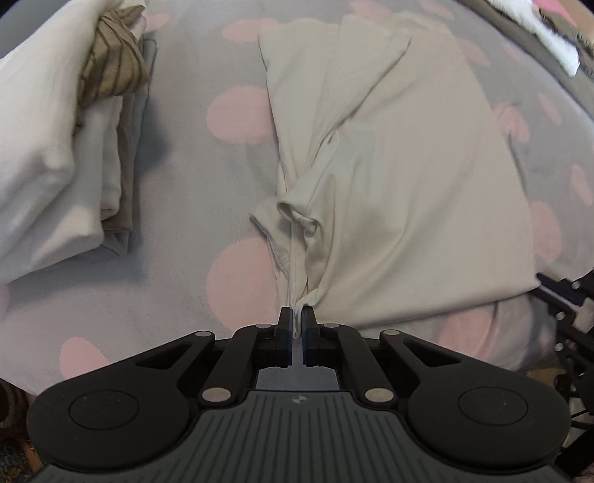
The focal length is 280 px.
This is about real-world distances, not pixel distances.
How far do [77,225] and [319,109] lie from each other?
7.44 inches

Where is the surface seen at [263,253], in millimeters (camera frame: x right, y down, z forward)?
(-26, 4, 198)

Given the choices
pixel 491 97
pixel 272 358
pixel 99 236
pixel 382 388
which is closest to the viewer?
pixel 382 388

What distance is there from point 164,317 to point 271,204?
0.116 metres

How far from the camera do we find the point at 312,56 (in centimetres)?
22.9

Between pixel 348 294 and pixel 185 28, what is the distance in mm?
383

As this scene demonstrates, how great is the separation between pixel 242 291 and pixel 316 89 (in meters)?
0.179

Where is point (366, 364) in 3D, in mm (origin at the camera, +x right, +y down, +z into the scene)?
(20, 35, 76)

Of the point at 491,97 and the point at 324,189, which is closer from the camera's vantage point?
the point at 324,189

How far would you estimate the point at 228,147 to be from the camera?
0.706 ft

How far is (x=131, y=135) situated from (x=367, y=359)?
9.81 inches

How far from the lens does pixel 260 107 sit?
22.5cm

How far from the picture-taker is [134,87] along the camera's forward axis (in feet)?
0.458

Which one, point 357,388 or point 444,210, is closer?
point 357,388

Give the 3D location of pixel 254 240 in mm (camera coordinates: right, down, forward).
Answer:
(-33, -5, 199)

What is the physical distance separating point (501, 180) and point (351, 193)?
0.573ft

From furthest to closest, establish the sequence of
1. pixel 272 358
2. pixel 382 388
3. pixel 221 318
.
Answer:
pixel 221 318
pixel 272 358
pixel 382 388

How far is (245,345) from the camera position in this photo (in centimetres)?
8.6

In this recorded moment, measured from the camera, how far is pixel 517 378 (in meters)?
0.054

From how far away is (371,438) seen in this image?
48 millimetres

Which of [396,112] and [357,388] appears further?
[396,112]

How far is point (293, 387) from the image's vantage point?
6.97 inches

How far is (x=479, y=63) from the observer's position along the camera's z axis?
0.279 metres
